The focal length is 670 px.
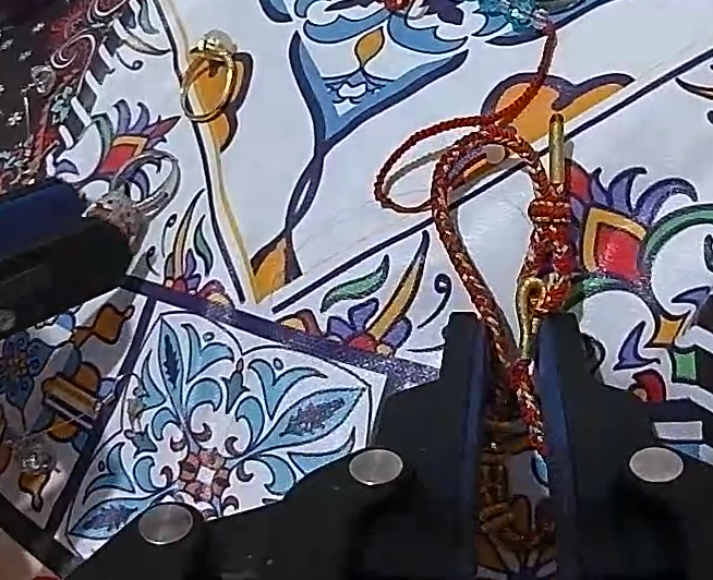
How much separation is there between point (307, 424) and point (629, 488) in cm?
7.2

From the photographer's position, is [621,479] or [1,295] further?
[1,295]

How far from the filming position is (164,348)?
155mm

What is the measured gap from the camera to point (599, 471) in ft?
0.265

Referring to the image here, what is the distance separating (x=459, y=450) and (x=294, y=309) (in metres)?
0.064

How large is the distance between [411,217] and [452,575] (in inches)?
3.24

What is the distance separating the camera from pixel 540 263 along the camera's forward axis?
0.124m

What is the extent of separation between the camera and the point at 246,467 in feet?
0.449

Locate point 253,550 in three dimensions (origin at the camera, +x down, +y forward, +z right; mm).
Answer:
(31, 75, -13)

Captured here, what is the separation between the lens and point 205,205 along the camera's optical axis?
0.165 m

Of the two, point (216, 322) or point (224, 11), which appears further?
point (224, 11)

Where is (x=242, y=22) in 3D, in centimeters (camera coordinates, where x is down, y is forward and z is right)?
(-7.6, 18.4, -3.5)

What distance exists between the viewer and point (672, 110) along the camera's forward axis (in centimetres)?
12.4

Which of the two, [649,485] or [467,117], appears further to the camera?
[467,117]

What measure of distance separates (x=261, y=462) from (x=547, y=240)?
73mm

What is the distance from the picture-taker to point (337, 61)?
0.535ft

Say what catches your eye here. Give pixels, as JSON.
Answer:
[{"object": "red-gold cord bracelet", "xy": [510, 312]}]

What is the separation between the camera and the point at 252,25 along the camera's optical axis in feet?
0.595
